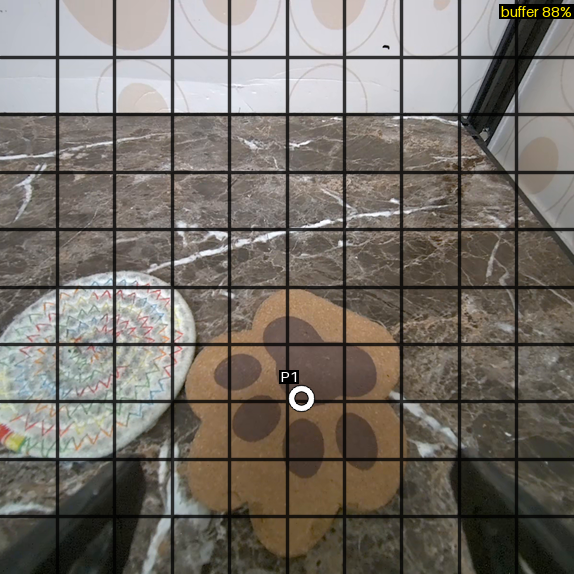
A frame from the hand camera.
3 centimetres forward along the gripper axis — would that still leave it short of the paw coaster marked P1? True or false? true
